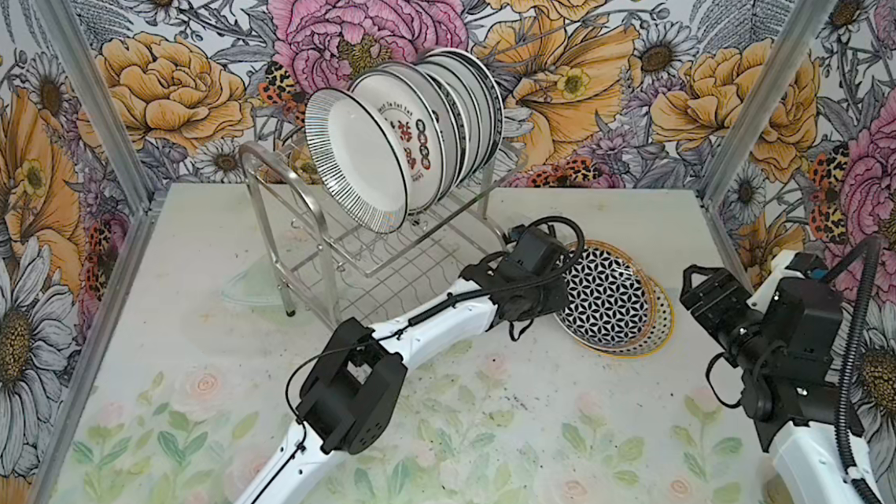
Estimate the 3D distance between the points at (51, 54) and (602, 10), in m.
0.90
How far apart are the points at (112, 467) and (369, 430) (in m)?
0.47
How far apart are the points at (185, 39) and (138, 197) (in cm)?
38.8
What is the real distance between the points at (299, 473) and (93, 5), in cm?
81.2
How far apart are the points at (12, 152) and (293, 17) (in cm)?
47.0
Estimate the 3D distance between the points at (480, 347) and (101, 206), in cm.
75.0
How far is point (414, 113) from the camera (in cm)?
76.0
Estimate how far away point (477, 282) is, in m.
0.77
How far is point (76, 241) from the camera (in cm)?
103.5
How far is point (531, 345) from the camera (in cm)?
101.5
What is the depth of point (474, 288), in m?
0.77
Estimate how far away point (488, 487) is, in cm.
86.1
